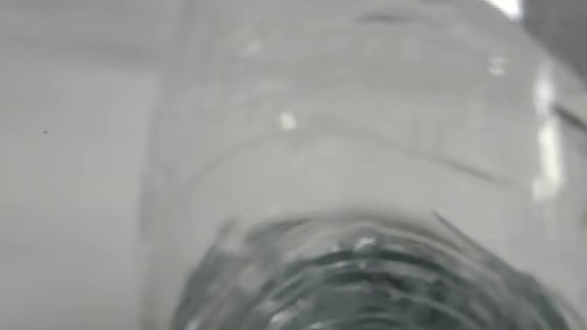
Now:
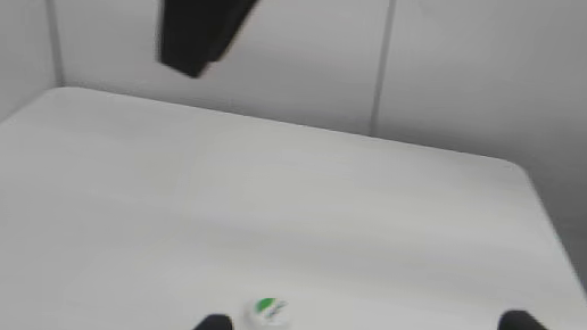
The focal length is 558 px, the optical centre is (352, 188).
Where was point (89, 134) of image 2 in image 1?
out of view
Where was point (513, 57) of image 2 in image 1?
out of view
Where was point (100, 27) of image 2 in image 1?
out of view
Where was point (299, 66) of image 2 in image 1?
out of view
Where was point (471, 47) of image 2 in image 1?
out of view
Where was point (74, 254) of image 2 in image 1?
out of view
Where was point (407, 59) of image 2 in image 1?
out of view
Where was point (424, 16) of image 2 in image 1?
out of view
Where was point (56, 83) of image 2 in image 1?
out of view
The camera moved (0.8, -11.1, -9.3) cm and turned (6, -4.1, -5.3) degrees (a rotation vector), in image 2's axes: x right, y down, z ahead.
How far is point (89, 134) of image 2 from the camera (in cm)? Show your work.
Same point in image 1: out of view, so can't triangulate
Depth ≈ 60.5 cm
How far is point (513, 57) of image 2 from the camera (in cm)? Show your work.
Same point in image 1: out of view, so can't triangulate
Depth ≈ 70.2 cm
